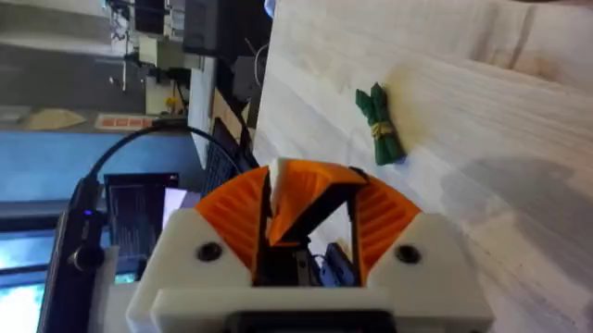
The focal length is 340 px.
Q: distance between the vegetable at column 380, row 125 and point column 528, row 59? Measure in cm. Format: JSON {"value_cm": 15.3}
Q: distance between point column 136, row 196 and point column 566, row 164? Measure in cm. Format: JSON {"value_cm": 189.5}
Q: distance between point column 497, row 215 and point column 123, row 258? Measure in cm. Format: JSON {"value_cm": 200.4}
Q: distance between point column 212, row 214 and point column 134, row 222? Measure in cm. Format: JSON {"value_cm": 191.6}
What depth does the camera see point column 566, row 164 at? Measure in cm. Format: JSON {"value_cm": 22.3}
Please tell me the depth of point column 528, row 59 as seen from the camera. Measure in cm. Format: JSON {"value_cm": 24.6}
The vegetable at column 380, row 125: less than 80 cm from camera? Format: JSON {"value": true}
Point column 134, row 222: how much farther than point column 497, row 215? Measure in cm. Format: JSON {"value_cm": 155.7}
